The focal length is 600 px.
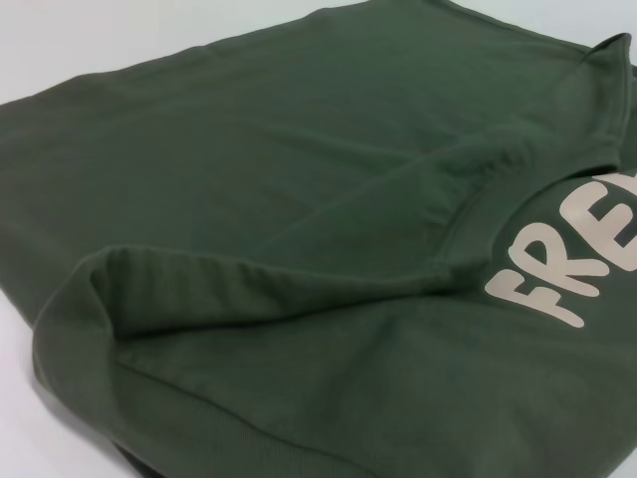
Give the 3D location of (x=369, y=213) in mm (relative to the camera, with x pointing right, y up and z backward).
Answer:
(33, 17, -346)

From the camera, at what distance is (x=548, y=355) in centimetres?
26.2

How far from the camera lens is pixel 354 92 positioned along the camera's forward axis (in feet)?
1.512

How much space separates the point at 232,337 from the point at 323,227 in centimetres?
9.5

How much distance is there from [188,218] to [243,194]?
37mm

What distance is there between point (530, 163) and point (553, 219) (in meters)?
0.063

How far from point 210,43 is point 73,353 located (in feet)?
1.137

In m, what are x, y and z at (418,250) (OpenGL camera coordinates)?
(0.057, -0.004, -0.323)

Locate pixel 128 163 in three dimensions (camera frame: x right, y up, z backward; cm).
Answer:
(-11.0, 4.8, -36.9)

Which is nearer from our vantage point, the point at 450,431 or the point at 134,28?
the point at 450,431

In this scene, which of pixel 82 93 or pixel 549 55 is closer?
pixel 82 93

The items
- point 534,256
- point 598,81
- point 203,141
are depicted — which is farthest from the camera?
point 598,81

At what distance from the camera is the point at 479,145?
0.398 metres

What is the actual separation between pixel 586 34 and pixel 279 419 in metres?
0.522

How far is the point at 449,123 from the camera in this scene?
43.2cm

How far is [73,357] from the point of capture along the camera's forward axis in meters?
0.233

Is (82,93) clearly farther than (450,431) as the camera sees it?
Yes

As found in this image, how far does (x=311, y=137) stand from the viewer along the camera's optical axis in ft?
1.333

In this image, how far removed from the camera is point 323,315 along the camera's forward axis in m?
0.277

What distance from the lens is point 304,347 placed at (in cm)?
26.3

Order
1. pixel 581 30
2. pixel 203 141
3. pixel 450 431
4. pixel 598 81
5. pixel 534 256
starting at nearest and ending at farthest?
pixel 450 431 → pixel 534 256 → pixel 203 141 → pixel 598 81 → pixel 581 30

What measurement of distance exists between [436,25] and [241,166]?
30.2cm

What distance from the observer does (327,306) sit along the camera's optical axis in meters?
0.279
